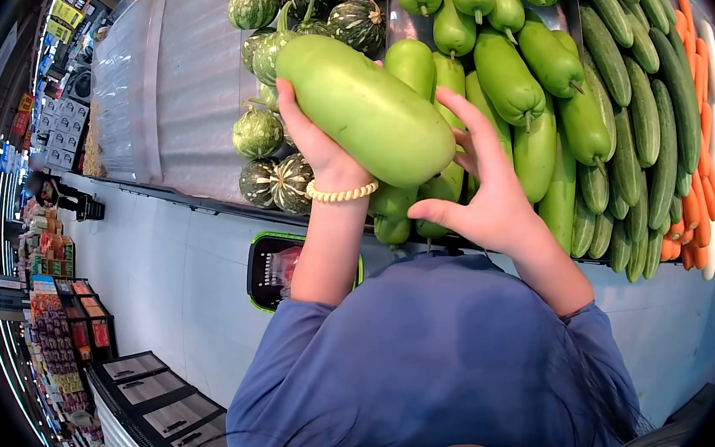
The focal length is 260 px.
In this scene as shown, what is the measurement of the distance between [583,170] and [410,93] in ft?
1.15

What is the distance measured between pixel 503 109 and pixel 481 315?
239 mm

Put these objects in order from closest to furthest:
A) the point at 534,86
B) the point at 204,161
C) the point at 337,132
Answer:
1. the point at 337,132
2. the point at 534,86
3. the point at 204,161

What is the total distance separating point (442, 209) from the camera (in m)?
0.18

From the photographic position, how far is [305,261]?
0.32m

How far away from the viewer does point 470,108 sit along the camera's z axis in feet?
0.52

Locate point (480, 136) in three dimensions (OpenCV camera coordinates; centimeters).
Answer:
(8.7, -6.0, 16.2)

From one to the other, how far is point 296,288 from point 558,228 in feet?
1.31

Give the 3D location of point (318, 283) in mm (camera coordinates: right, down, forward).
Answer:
(-47, 72, 307)

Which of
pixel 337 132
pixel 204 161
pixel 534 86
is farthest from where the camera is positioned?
pixel 204 161

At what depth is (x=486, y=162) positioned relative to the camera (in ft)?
0.55

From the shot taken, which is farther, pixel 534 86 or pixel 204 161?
pixel 204 161

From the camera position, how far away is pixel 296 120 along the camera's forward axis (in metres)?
0.21

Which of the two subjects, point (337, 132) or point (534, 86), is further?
point (534, 86)

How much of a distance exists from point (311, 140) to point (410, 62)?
193mm

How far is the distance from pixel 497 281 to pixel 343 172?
199 mm

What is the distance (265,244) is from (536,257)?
1177 millimetres

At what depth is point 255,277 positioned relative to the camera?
1183mm

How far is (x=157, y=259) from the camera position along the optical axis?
78.07 inches

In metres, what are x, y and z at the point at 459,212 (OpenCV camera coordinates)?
(0.075, -0.008, 0.183)

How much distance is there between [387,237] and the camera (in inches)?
16.09

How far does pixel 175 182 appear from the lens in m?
0.69
